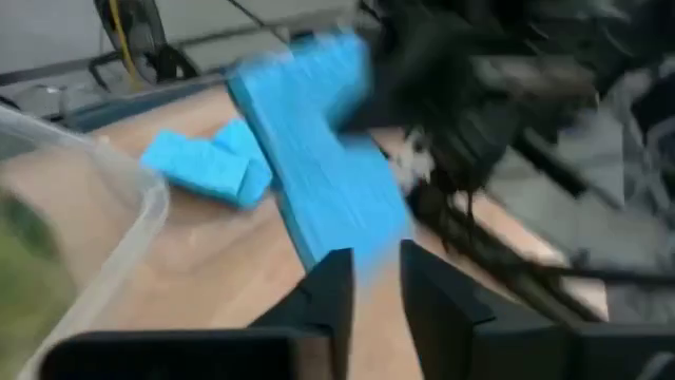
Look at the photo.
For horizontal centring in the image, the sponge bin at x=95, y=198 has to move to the right.
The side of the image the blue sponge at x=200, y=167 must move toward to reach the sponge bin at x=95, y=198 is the left.
